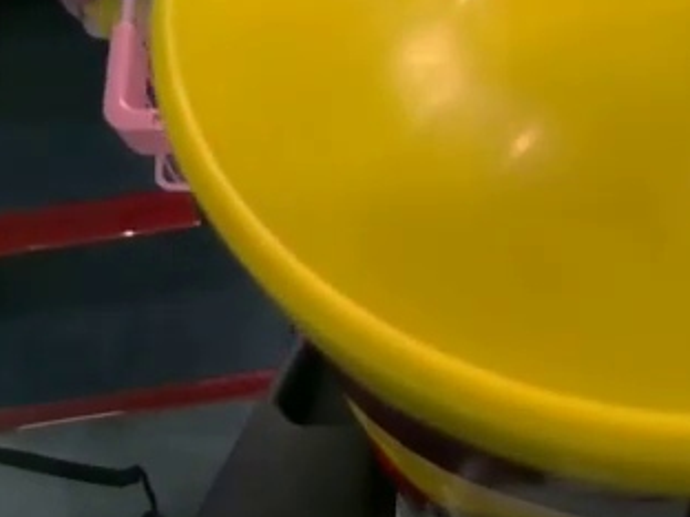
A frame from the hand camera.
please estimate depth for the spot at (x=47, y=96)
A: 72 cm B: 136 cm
A
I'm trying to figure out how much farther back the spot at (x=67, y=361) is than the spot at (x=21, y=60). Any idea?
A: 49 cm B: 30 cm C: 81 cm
B
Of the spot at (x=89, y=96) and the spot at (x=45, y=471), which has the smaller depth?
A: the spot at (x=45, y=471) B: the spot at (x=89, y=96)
B
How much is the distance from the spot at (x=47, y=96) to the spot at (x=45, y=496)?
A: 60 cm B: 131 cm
A
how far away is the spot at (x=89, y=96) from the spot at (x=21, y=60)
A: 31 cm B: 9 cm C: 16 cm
B
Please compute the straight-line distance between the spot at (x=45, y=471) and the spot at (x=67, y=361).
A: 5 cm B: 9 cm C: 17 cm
C
